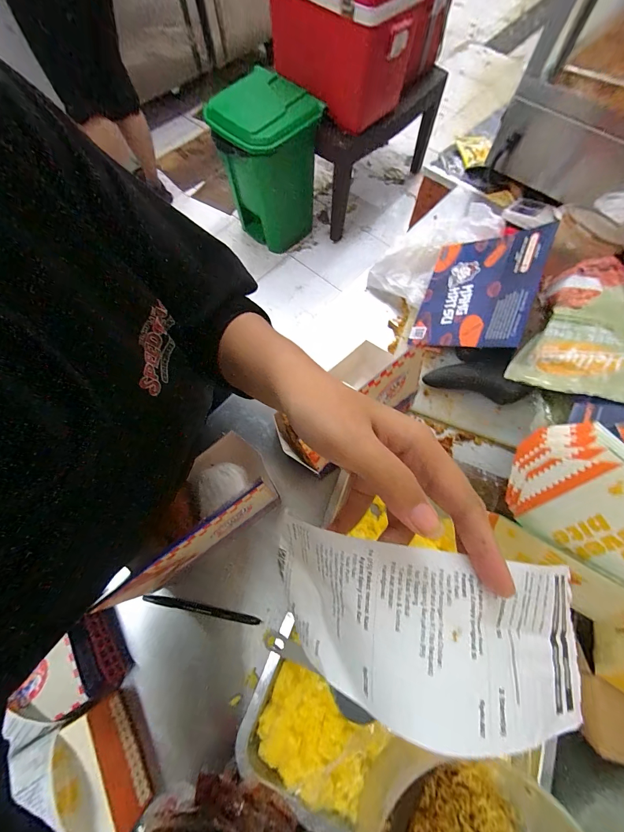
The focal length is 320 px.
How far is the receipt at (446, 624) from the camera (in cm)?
17.3
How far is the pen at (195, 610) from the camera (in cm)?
40.1
